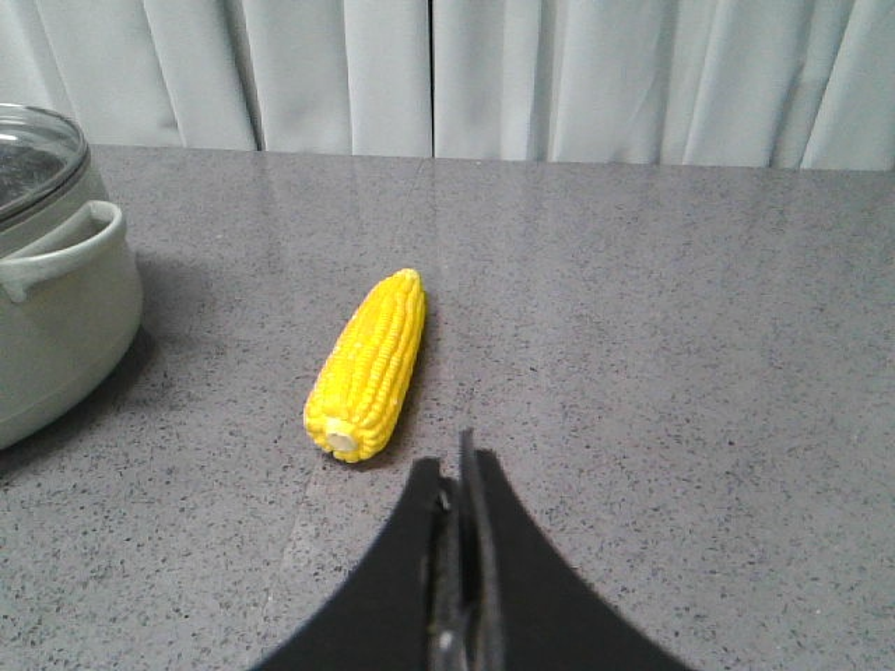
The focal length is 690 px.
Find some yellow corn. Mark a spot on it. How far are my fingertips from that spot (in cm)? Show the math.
Where the fingertips would meet: pixel (460, 508), depth ≈ 11.7 cm
Yellow corn: pixel (353, 408), depth ≈ 36.7 cm
Forward = object depth - fingertip depth = 36.7 - 11.7 = 25.0 cm
Right of the fingertips ≈ -5.1 cm
Down from the fingertips ≈ 1.6 cm
Total distance = sqrt(forward^2 + right^2 + down^2) = sqrt(25.0^2 + (-5.1)^2 + 1.6^2) = 25.6 cm
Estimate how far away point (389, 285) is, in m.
0.473
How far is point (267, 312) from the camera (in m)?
0.518
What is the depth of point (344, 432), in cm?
36.6
